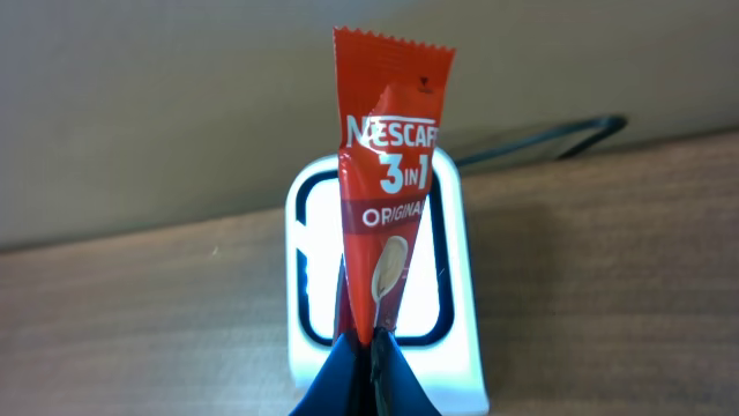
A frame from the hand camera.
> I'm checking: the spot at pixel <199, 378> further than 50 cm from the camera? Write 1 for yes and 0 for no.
0
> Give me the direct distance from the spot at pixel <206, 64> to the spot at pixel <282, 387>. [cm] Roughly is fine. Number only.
20
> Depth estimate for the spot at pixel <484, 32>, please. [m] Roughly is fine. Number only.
0.19
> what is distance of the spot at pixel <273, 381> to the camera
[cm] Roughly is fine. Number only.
24
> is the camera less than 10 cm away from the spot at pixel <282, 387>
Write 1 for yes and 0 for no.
0
